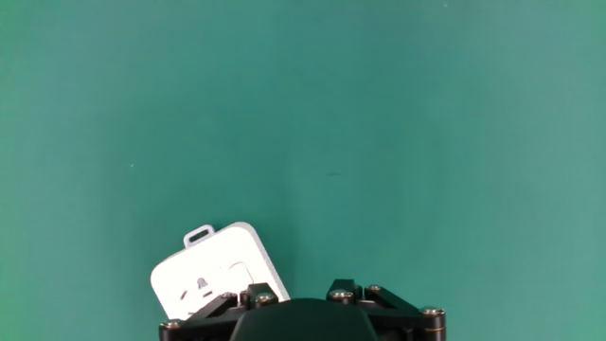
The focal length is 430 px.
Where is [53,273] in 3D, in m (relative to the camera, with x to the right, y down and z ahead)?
(-0.184, 0.070, 0.311)

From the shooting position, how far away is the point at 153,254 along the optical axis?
312 mm

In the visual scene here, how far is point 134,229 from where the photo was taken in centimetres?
31.2

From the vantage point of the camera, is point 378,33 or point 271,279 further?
point 378,33

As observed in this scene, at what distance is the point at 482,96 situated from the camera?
312 mm

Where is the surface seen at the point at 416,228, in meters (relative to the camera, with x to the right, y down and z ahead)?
(0.080, 0.038, 0.314)

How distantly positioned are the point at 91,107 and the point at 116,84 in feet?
0.081

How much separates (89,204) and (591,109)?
372 millimetres

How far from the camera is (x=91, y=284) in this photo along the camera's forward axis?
312 mm

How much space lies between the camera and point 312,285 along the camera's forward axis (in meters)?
0.314

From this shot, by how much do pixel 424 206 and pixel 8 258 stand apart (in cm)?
30.6

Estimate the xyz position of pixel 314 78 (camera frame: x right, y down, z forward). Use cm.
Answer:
(0.6, -7.2, 31.1)

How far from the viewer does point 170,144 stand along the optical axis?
31.1 centimetres

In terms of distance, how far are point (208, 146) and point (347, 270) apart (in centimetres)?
13.6

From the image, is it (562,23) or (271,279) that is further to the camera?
(562,23)

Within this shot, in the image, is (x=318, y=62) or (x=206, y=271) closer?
(x=206, y=271)

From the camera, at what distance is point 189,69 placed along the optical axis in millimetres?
310

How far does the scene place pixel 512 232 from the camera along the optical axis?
12.40 inches

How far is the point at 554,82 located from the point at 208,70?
9.90 inches

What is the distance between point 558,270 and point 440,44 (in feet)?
0.611

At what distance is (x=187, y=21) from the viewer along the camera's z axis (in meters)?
0.309
